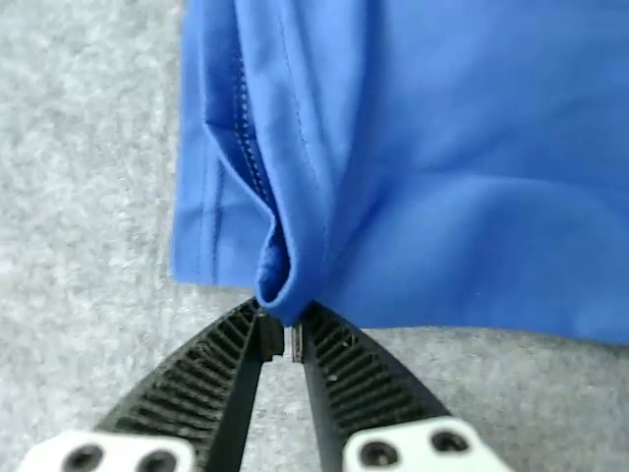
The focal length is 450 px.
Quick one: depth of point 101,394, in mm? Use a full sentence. The depth of point 101,394 is 201 millimeters.
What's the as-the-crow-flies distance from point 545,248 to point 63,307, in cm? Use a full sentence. A string stretched from point 545,248 to point 63,307 would measure 19.4 centimeters.
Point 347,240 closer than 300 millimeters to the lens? Yes.
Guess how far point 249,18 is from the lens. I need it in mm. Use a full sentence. Point 249,18 sits 151 millimeters from the camera.
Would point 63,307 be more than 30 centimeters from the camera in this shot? No.
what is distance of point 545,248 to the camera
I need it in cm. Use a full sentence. The depth of point 545,248 is 15.8 centimeters.
